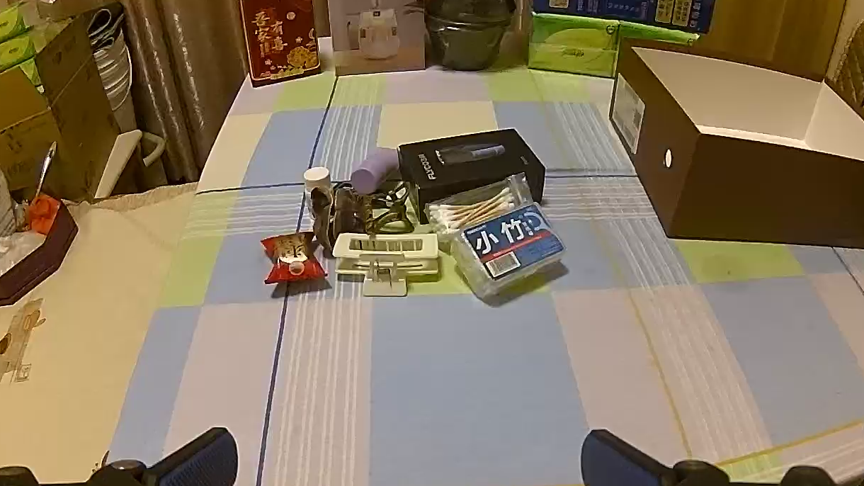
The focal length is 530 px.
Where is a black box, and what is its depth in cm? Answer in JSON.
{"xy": [470, 161], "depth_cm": 48.4}
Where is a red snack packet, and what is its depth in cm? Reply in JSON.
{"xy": [293, 259], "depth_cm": 42.6}
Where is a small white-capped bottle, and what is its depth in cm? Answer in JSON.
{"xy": [318, 181], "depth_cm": 47.2}
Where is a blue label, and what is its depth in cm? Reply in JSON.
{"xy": [509, 249], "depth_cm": 41.0}
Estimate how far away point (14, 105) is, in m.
0.853
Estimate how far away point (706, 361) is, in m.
0.368
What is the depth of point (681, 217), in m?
0.449
